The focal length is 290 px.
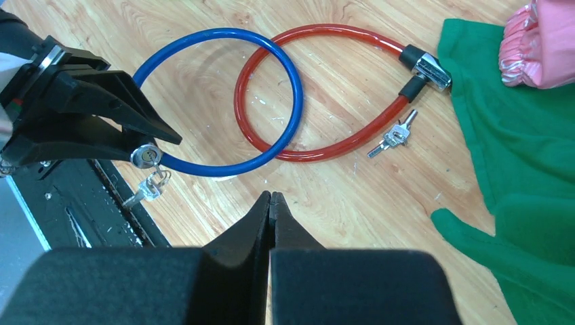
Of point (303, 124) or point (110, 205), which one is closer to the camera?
point (303, 124)

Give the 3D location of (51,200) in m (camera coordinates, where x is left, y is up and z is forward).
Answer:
(0.344, -0.058, 0.425)

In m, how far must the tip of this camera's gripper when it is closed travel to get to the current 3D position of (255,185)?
0.206

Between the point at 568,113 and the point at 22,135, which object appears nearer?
the point at 22,135

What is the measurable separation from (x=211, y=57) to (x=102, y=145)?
0.216 m

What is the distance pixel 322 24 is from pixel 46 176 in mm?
454

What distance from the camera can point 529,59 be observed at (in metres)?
0.265

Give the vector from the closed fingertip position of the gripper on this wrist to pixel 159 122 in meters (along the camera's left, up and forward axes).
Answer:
(0.109, 0.054, 0.118)

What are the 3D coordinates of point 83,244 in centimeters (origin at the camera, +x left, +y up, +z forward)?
(27.8, -11.6, 39.8)

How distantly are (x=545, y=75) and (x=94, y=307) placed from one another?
33.6 centimetres

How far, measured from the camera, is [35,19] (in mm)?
502

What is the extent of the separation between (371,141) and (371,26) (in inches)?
5.59

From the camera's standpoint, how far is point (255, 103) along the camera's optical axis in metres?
0.370

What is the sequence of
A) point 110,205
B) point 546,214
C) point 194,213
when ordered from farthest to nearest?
point 110,205 → point 194,213 → point 546,214

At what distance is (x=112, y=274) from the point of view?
32 mm

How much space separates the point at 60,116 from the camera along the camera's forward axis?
209 millimetres

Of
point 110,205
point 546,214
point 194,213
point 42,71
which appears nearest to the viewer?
point 42,71

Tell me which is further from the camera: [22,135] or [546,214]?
[546,214]

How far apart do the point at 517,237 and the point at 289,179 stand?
0.232 metres

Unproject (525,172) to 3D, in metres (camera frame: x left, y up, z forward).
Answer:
(-0.231, -0.012, 0.277)

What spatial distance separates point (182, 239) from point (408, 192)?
0.900 feet

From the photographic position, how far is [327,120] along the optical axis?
343 mm

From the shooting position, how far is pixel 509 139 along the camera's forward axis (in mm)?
280

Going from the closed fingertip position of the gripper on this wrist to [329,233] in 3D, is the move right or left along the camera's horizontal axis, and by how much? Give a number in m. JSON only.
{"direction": "right", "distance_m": 0.056}

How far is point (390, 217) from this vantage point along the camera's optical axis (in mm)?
310

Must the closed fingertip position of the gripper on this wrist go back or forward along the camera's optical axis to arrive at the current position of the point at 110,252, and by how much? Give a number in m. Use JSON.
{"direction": "back", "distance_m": 0.116}

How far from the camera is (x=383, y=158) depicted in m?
0.321
